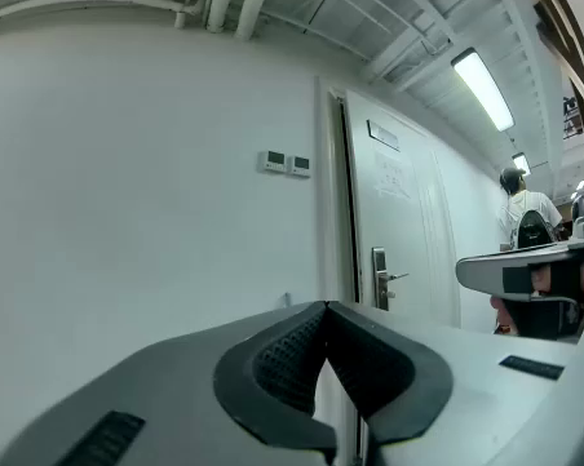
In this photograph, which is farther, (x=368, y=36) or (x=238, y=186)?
(x=368, y=36)

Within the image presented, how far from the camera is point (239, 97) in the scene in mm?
755

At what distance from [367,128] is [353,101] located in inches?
7.40

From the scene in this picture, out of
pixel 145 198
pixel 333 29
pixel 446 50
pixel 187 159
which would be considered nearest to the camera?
pixel 145 198

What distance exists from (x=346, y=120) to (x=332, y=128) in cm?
10.6

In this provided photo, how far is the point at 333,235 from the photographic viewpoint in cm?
80.3

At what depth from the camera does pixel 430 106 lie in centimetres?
161.9

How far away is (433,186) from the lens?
1.232 m

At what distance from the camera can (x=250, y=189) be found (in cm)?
72.7

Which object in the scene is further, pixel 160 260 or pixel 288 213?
pixel 288 213

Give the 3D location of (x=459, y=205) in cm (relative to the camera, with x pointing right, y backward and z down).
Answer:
(156.5, -141.9, -22.2)

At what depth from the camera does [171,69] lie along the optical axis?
64.2cm

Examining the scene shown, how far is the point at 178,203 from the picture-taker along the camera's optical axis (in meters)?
0.628

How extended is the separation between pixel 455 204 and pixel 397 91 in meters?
1.195

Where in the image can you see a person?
(535, 220)

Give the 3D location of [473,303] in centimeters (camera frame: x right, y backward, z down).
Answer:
(161.4, -129.7, 71.7)

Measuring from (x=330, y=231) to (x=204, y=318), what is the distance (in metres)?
0.564

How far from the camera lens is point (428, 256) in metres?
1.061
